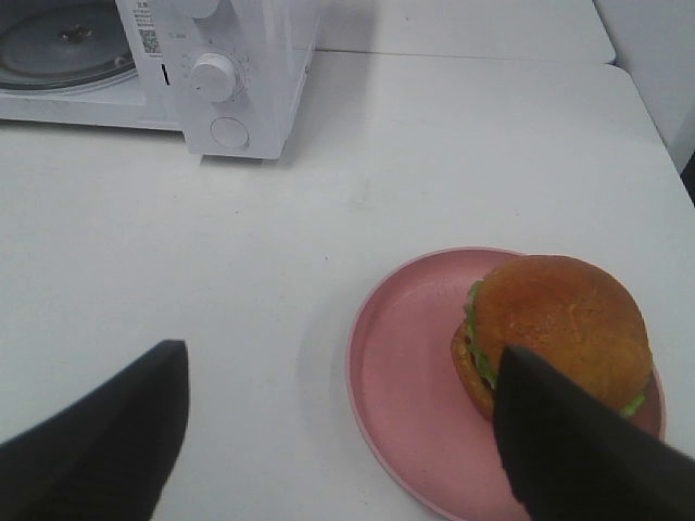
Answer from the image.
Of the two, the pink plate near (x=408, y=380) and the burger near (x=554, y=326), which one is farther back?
the pink plate
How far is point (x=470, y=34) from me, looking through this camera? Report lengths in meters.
0.720 m
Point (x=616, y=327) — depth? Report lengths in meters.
0.291 m
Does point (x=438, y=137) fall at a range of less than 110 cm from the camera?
yes
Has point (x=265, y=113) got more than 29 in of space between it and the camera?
no
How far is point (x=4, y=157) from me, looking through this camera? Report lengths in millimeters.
559 mm
